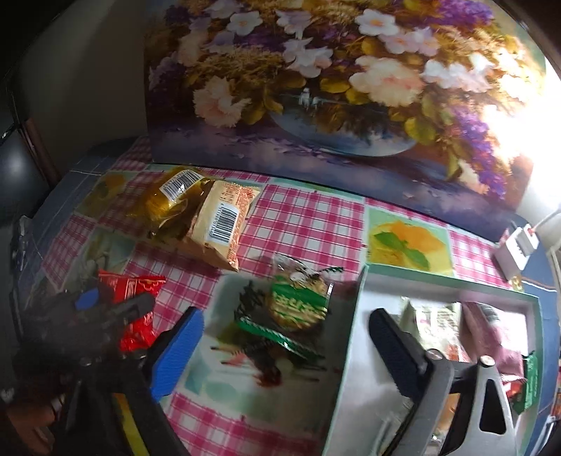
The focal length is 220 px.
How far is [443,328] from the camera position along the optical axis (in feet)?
0.456

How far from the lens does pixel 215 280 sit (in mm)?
196

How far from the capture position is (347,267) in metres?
0.200

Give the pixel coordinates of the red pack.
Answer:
(138, 334)

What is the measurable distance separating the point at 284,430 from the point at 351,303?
0.125m

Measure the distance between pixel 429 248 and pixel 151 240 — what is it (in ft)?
1.075

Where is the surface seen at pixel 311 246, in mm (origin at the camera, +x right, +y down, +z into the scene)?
(28, 0, 213)

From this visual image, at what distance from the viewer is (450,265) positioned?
19.5 cm

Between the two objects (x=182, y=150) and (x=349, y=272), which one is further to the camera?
(x=182, y=150)

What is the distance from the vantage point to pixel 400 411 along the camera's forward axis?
112 mm

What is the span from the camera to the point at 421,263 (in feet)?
0.652

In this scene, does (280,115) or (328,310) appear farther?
(280,115)

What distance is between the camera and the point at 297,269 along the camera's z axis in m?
0.176

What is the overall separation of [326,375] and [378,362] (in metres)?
0.045

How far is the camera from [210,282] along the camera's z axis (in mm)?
194

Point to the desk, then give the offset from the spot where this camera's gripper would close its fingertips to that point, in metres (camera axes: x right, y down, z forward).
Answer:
(309,218), offset (0.027, -0.068, 0.105)

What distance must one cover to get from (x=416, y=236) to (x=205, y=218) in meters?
0.228

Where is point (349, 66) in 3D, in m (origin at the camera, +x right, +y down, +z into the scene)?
(0.068, -0.189, 0.159)

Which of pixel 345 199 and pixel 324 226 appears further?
pixel 345 199

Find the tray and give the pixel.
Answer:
[357, 312]

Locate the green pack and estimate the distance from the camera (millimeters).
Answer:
(297, 305), 160 millimeters
